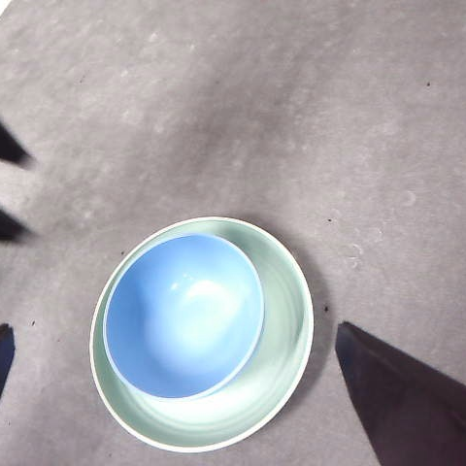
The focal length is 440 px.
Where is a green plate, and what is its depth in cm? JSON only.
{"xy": [282, 320], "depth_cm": 36.2}
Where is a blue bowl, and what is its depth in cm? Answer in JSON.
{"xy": [181, 316], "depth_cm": 39.9}
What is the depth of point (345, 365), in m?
0.116
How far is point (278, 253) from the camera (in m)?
0.371
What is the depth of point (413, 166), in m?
0.381
